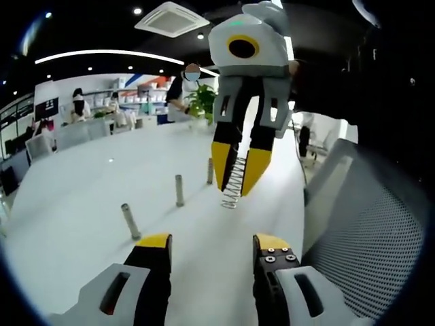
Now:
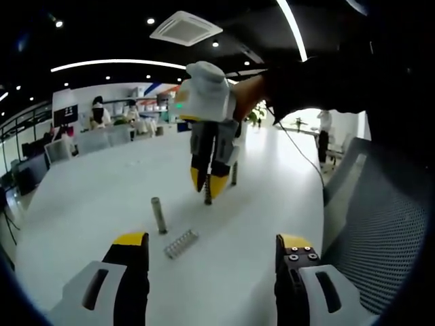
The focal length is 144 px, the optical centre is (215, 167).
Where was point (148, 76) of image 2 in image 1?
[130, 67]
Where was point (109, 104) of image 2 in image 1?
[90, 96]
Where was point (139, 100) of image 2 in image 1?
[120, 92]
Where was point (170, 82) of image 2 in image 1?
[152, 73]
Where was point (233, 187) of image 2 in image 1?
[209, 187]
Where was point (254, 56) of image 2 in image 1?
hidden
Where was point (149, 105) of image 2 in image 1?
[129, 97]
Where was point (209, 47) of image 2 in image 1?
[194, 39]
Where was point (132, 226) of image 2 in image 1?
[106, 230]
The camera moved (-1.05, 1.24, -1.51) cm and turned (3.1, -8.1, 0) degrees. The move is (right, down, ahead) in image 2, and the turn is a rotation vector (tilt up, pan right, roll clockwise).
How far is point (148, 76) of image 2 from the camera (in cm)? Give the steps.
Match in image 1: (130, 67)
Lens distortion: too large to triangulate
Depth by eye ≈ 356.9 cm
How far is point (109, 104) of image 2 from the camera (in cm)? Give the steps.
Match in image 1: (90, 96)
Lens distortion: too large to triangulate
Depth by eye ≈ 312.1 cm
